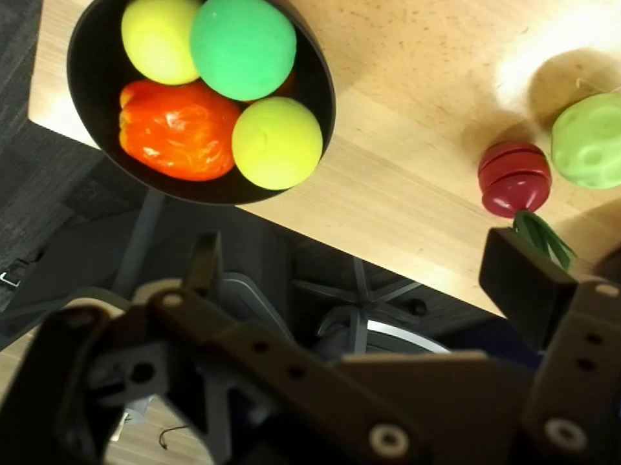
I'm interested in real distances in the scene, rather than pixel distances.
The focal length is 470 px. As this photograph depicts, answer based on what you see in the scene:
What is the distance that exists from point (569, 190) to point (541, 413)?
1.331 feet

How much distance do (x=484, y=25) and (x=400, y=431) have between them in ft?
1.044

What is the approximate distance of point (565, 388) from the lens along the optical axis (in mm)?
79

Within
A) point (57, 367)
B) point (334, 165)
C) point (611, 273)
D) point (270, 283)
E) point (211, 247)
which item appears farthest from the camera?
point (270, 283)

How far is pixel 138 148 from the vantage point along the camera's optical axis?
1.040 feet

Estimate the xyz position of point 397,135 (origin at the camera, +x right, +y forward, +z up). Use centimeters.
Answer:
(7.0, 39.1, 7.8)

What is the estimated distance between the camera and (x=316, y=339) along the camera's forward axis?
1650mm

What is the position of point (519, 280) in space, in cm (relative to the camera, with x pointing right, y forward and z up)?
(6.0, 14.2, -1.4)

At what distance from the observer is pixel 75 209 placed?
1733mm

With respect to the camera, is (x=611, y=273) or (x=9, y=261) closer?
(x=611, y=273)

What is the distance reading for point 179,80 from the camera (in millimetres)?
299

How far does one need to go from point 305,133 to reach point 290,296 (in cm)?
140.3

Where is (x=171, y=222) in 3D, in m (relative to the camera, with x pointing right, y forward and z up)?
(-0.463, 1.549, 0.033)

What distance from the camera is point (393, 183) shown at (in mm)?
428

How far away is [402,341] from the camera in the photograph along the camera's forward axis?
1.520 metres

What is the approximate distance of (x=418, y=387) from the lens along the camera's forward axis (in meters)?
0.089

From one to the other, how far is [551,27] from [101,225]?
1.684 meters

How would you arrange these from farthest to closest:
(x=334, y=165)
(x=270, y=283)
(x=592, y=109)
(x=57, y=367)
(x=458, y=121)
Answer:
1. (x=270, y=283)
2. (x=334, y=165)
3. (x=458, y=121)
4. (x=592, y=109)
5. (x=57, y=367)

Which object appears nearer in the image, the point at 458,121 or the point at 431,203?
the point at 458,121

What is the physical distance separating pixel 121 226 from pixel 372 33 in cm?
150.4

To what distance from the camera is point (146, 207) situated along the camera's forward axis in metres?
1.233

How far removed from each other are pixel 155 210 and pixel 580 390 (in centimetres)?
125.1

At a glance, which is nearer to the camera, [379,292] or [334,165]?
[334,165]
